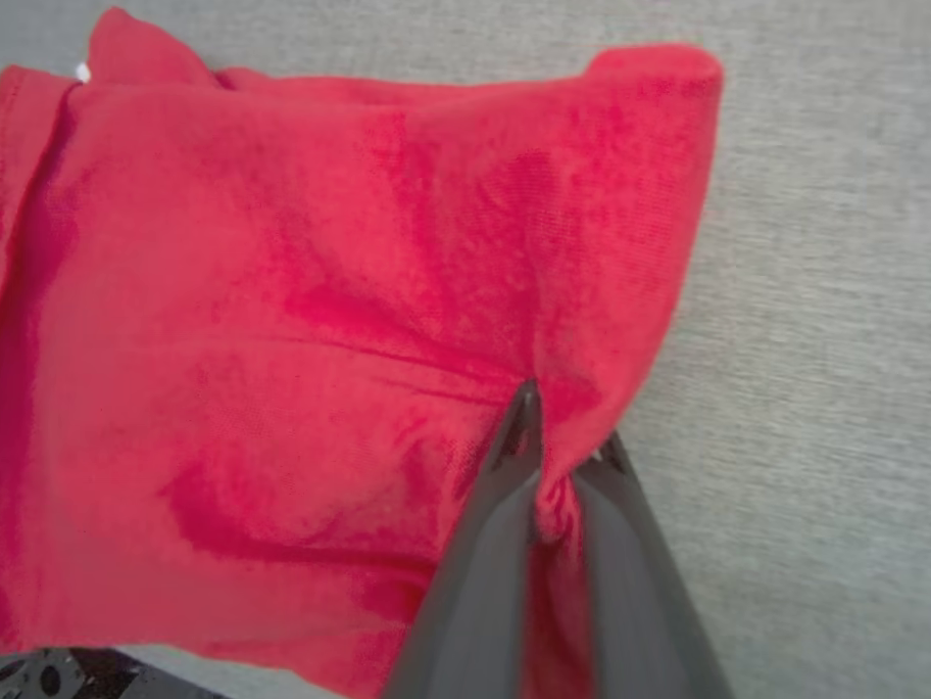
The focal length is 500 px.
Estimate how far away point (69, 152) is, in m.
0.156
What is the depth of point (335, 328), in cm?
13.8
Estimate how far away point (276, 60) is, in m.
0.152
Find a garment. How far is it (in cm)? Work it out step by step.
Location: (295, 320)
Endpoints: (267, 666), (331, 78)
Size in the image = sqrt((331 - 267)^2 + (666 - 78)^2) = 591 px
Real size: about 16.8 cm
Distance from the camera = focal length * real size / size in the image = 500 * 16.8 / 591 = 14.2 cm
